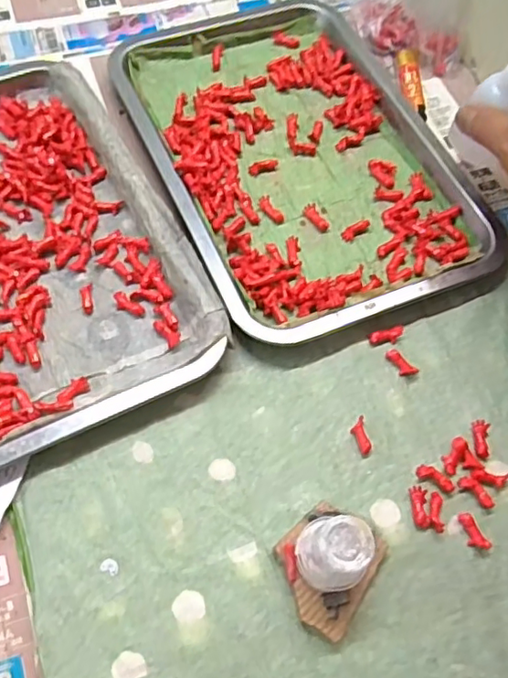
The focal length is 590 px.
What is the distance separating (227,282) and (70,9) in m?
0.34

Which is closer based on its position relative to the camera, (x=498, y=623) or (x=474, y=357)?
(x=498, y=623)

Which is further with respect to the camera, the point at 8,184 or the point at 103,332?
the point at 8,184

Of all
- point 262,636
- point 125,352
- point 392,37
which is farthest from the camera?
point 392,37

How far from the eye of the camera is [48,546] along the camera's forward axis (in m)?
0.32

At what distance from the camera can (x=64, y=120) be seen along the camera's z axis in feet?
1.52

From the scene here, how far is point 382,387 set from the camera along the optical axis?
38.9 centimetres

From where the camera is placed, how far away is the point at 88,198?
0.43 m

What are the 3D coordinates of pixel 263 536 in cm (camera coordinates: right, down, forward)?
(0.6, 11.4, 33.5)

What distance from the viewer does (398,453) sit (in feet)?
1.20

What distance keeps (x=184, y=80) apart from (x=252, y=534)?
1.230 feet

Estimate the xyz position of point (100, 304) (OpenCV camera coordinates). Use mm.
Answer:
(-105, -23, 396)

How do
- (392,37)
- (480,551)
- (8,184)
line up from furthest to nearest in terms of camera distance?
(392,37), (8,184), (480,551)

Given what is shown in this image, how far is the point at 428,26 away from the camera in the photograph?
20.19 inches

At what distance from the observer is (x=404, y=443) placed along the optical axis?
1.215 feet

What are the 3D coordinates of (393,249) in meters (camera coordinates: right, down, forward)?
(0.100, -0.064, 0.436)

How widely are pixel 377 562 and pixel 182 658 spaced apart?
119 millimetres

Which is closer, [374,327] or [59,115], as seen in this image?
[374,327]

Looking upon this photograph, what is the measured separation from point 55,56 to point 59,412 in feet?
1.10

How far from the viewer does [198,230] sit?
16.19 inches

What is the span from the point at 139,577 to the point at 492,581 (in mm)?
200

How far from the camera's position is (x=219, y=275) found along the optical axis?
39.5 cm
